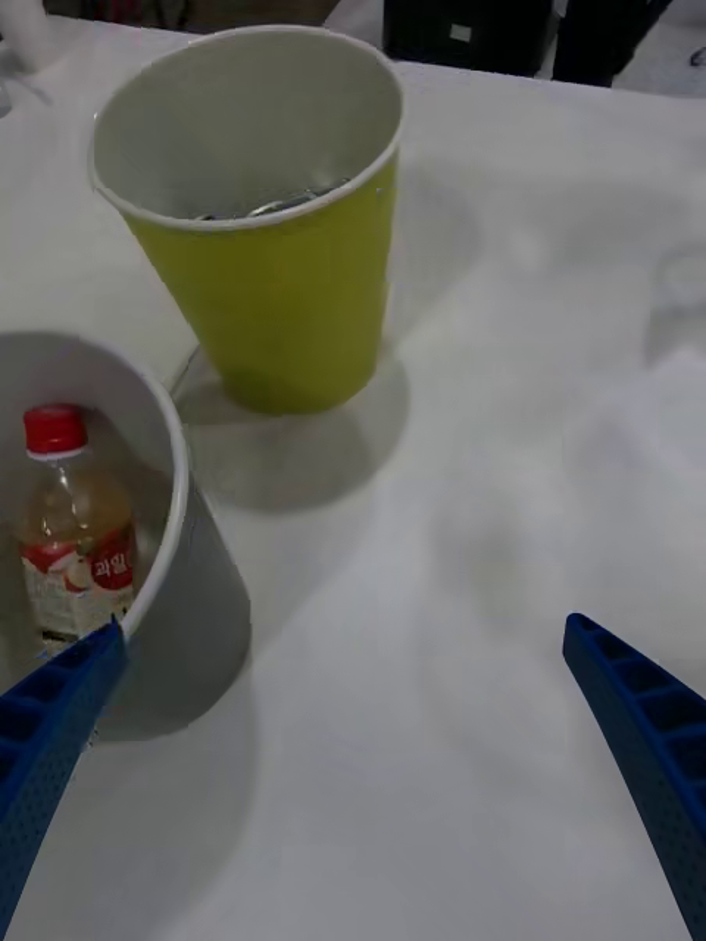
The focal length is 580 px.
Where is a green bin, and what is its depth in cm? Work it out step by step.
Pixel: (274, 281)
Edges: (110, 203), (391, 229)
Span in pixels = sqrt((391 - 110)**2 + (229 - 203)**2) = 282 px
Real span ~ 18.0 cm
Distance from the camera = focal length * real span / span in pixels = 580 * 18.0 / 282 = 37.0 cm
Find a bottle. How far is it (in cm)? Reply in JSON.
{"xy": [71, 530], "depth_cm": 33.8}
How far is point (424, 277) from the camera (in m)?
0.587
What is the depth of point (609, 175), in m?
0.636
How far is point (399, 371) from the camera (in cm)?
53.6
